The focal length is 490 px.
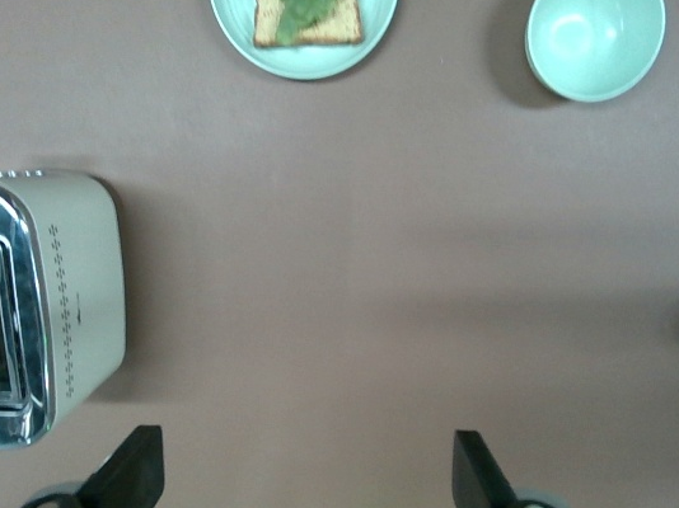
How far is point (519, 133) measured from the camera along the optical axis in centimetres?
56.5

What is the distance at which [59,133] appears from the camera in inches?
22.26

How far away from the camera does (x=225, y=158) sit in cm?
57.0

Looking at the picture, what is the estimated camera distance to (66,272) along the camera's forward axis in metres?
0.459

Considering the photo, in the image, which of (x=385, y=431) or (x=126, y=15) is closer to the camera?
(x=126, y=15)

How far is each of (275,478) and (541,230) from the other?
46.6cm

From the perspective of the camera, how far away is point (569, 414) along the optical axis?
629mm

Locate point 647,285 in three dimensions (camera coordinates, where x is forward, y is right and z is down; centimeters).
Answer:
(59.7, 37.7, 3.8)

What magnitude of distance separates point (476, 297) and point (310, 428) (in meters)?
0.270

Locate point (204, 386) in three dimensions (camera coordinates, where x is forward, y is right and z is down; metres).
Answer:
(0.623, -0.173, 0.170)

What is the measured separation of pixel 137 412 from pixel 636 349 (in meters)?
0.641

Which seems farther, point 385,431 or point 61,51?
point 385,431

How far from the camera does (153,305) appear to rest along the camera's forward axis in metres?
0.603

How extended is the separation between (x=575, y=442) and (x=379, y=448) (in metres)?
0.258

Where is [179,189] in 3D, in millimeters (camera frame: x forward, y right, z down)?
(577, -186, -75)

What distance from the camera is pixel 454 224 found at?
58.4 cm

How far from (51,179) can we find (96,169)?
0.297ft

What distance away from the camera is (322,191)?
0.578 meters

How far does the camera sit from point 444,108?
56.0cm

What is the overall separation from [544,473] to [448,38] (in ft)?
1.838

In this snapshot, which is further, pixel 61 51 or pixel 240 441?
pixel 240 441
